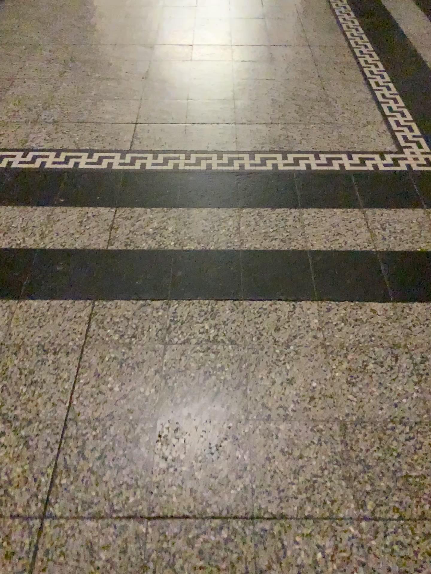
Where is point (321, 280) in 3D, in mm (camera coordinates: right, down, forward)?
(299, -2, 1340)

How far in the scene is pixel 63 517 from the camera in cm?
92

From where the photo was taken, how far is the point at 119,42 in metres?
2.54

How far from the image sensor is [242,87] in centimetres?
218

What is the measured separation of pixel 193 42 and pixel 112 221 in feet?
4.98

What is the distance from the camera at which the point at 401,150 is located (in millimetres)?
1822

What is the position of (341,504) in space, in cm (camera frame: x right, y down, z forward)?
(25, 44, 93)

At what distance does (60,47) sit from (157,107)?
0.86 metres

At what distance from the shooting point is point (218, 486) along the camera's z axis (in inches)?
37.5

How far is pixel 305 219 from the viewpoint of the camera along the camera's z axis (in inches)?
60.2

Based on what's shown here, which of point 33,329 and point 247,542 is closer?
point 247,542

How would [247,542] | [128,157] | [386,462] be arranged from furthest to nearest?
[128,157]
[386,462]
[247,542]

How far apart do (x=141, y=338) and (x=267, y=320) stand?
33cm

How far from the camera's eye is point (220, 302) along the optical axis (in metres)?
1.28

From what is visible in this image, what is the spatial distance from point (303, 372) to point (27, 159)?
128 cm

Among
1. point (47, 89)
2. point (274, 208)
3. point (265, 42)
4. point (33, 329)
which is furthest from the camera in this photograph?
point (265, 42)

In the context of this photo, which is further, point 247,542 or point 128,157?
point 128,157

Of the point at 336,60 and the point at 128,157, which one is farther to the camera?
the point at 336,60

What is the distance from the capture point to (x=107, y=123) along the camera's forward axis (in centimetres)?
194

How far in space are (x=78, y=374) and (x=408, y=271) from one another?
95cm

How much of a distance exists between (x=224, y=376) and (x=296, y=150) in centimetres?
103

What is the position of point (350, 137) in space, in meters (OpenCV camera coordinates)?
(0.54, -0.57, 1.88)

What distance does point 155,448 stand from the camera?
1007mm
